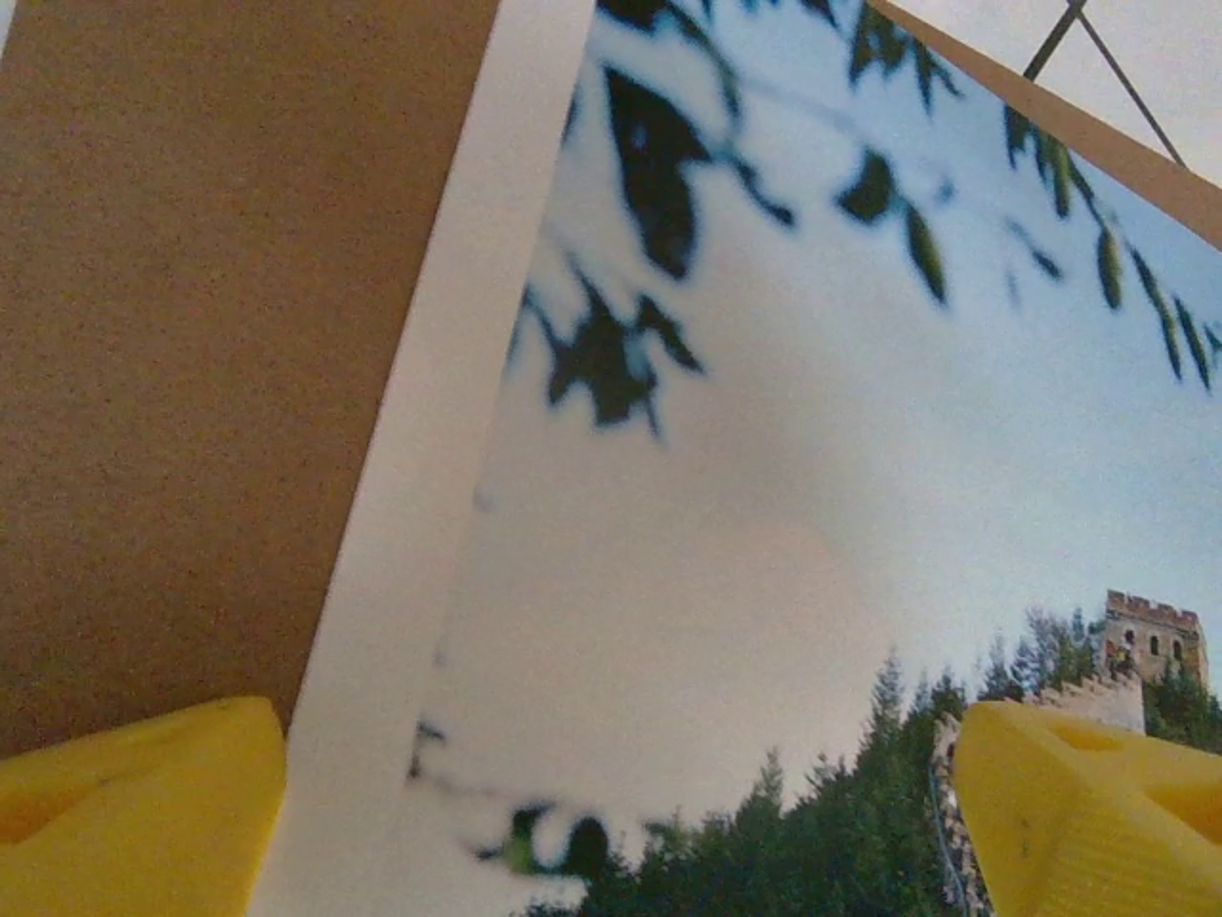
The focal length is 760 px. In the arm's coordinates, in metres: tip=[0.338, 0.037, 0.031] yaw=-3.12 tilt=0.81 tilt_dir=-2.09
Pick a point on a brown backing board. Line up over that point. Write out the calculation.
Brown backing board: at (222, 176)
Going straight down, the gripper lands at: (546, 719)
Gap right in the image ≈ -0.051 m
Gap up in the image ≈ 0.075 m
Image right, in the arm's axes = (cos(yaw), sin(yaw)) = (cos(-3.12), sin(-3.12)) = (-1.000, -0.022)
Image up, in the arm's axes = (-sin(yaw), cos(yaw)) = (0.022, -1.000)
Move = gap right × image right + gap up × image up = -0.051 × (-1.000, -0.022) + 0.075 × (0.022, -1.000) = (0.053, -0.074) m
New position = tip + move = (0.338, 0.037) + (0.053, -0.074) = (0.391, -0.037) m
Length of the move = √(0.053² + (-0.074)²) = 0.091 m
Lined up already (within 0.02 m)? 0.091 ≥ 0.02, so no
